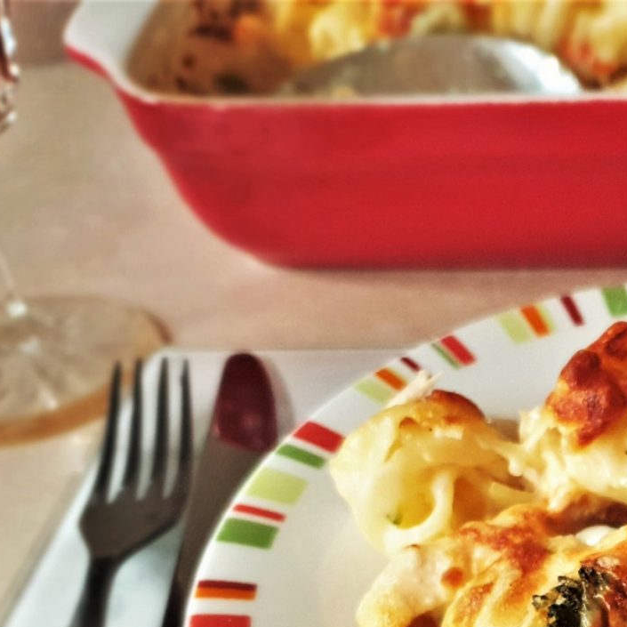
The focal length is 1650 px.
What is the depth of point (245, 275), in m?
0.544
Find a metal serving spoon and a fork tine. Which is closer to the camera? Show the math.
Metal serving spoon: at (437, 70), depth ≈ 53.1 cm
Fork tine: at (108, 438), depth ≈ 44.1 cm
Depths: 44.1 < 53.1
Closer to the camera: fork tine
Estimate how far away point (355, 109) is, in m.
0.449
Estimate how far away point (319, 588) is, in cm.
34.2
